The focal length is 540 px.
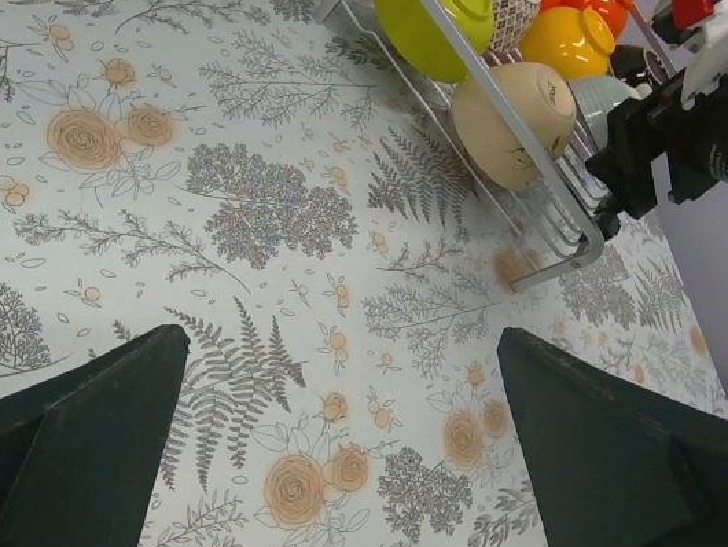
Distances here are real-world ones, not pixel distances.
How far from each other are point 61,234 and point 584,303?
0.487 meters

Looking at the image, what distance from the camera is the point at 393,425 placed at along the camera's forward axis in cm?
37.0

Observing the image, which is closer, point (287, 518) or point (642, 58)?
point (287, 518)

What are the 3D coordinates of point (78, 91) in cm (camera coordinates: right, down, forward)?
(-16.8, -10.7, 31.0)

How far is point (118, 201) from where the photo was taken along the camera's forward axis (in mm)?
304

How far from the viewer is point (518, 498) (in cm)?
42.0

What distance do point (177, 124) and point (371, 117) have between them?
175 mm

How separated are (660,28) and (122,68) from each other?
0.335 m

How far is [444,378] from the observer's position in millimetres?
413

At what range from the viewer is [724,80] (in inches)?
14.00

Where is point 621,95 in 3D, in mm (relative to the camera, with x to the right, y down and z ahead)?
(217, -150, 459)

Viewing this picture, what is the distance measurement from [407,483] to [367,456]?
37 millimetres

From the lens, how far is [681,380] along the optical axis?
2.112 feet

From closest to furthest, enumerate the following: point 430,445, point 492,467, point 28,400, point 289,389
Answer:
1. point 28,400
2. point 289,389
3. point 430,445
4. point 492,467

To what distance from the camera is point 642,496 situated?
81 millimetres

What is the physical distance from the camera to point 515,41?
1.740 feet

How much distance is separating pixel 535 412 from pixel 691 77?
32.5 centimetres

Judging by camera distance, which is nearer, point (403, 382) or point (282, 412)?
point (282, 412)

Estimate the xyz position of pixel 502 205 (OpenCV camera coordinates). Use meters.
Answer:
(0.135, -0.066, 0.532)

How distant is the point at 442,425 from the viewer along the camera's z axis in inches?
15.65

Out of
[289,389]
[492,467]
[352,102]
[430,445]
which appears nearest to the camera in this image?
[289,389]

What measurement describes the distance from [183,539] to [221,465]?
0.041 meters

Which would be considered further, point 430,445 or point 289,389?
point 430,445
